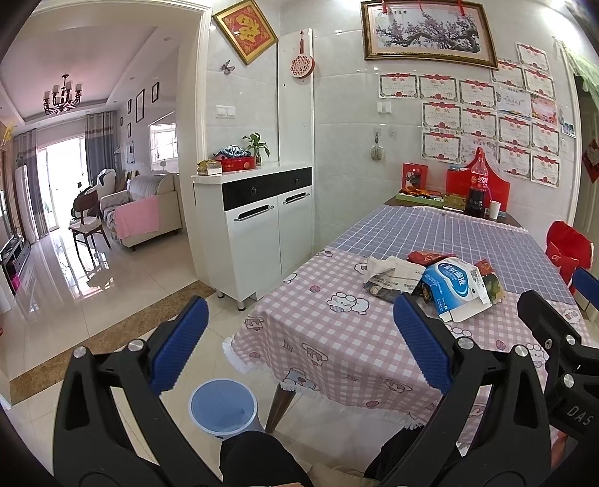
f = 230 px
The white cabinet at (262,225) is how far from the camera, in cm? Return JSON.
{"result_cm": 143.5}
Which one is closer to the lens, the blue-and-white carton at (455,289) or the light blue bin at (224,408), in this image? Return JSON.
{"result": "blue-and-white carton"}
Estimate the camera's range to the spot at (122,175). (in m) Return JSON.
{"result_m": 3.869}
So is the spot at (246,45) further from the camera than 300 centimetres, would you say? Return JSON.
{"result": false}
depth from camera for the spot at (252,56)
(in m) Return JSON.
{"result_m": 1.389}
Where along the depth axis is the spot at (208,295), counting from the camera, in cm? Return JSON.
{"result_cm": 157.0}
